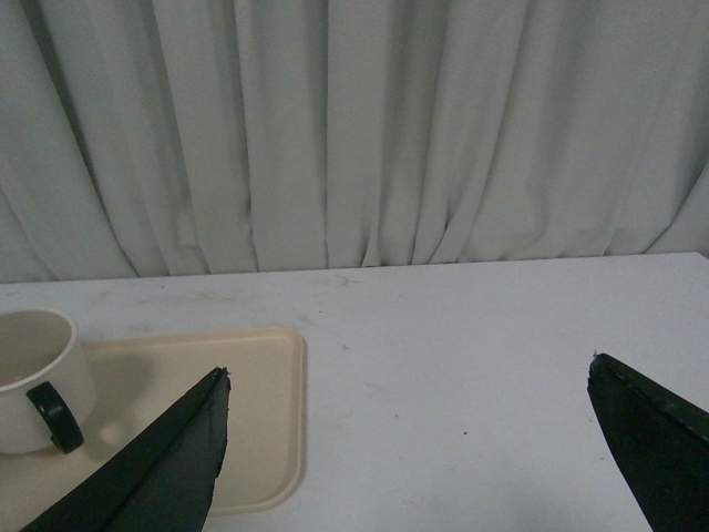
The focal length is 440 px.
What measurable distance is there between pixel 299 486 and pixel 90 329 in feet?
1.151

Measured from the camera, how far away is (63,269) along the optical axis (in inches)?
24.50

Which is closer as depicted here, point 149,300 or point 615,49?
point 615,49

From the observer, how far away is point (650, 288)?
0.590 m

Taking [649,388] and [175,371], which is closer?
[649,388]

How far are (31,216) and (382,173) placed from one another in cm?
45.1

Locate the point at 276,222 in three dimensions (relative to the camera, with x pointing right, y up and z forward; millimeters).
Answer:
(-104, 65, 581)

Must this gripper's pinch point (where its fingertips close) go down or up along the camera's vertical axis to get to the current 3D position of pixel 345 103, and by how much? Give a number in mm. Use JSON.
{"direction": "up", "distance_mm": 208}

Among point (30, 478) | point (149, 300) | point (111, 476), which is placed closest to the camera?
point (111, 476)

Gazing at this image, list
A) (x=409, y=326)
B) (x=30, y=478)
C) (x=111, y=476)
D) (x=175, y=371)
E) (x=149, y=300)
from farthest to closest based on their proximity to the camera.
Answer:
(x=149, y=300) → (x=409, y=326) → (x=175, y=371) → (x=30, y=478) → (x=111, y=476)

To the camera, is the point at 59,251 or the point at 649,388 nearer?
the point at 649,388

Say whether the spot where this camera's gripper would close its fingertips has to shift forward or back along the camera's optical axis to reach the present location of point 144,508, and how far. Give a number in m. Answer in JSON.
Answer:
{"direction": "back", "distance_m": 0.028}

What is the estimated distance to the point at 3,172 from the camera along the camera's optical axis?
0.518 m

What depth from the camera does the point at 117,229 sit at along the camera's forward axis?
0.591 metres

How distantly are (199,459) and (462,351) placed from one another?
0.438 meters

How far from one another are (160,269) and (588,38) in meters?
0.614

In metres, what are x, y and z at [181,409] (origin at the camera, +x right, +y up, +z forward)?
(-0.034, -0.027, 0.086)

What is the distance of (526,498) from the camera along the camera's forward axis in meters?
0.346

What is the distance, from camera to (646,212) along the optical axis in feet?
2.016

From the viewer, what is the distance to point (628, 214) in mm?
617

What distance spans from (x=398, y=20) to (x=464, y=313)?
34.1 cm

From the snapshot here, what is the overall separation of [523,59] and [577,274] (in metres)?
0.306

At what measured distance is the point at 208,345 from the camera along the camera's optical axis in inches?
19.97

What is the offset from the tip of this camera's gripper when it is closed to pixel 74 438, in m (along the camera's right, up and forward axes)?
(-0.220, -0.104, 0.230)

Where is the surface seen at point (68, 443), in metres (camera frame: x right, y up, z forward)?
(-0.216, -0.130, 0.329)

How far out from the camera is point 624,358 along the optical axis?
0.479m

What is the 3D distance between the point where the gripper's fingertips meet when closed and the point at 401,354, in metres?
0.400
